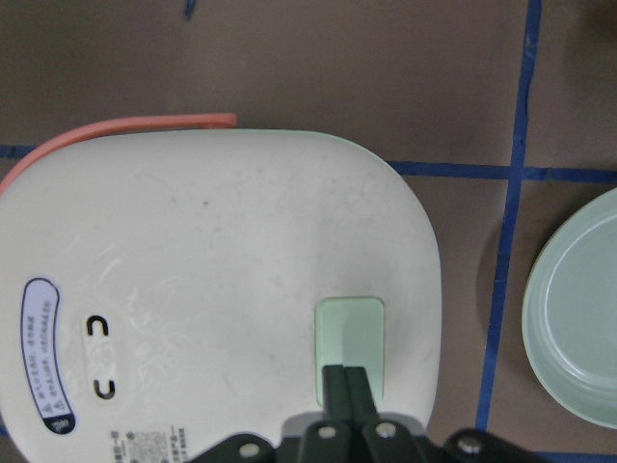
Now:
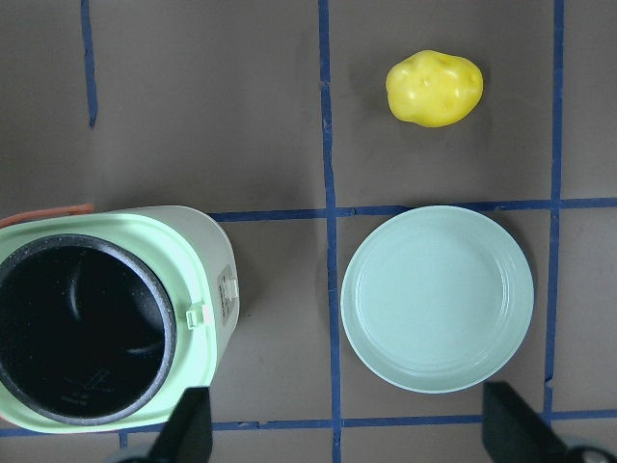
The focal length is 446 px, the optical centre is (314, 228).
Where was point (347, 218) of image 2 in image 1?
[537, 183]
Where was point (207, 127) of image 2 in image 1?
[357, 33]
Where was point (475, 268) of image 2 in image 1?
out of view
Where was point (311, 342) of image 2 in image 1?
[460, 349]
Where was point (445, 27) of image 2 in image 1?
out of view
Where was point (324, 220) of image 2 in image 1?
[504, 182]
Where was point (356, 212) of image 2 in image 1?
[551, 176]
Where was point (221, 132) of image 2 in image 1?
[376, 42]
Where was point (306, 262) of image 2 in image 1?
[469, 240]
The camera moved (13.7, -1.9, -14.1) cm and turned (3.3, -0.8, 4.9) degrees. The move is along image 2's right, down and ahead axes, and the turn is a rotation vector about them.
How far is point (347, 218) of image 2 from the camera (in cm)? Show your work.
In image 1: (537, 183)
Lens distortion: small
Without the rotation = (537, 183) rotated by (-3.3, 0.8, -4.9) degrees = (540, 189)
Disparity in x = 540 − 347 = 193 px
Pixels from centre = 540 − 314 = 226 px
Depth = (focal length × move right − pixels from centre × move ahead) / disparity = (446 × 13.7 − 226 × (-14.1)) / 193 = (6110.2 − (-3186.6)) / 193 = 9296.8 / 193 = 48.2 cm
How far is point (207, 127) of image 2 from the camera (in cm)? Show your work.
In image 1: (357, 33)
Lens distortion: small
Without the rotation = (357, 33) rotated by (-3.3, 0.8, -4.9) degrees = (347, 60)
Disparity in x = 347 − 207 = 140 px
Pixels from centre = 347 − 314 = 33 px
Depth = (focal length × move right − pixels from centre × move ahead) / disparity = (446 × 13.7 − 33 × (-14.1)) / 140 = (6110.2 − (-465.3)) / 140 = 6575.5 / 140 = 47.0 cm
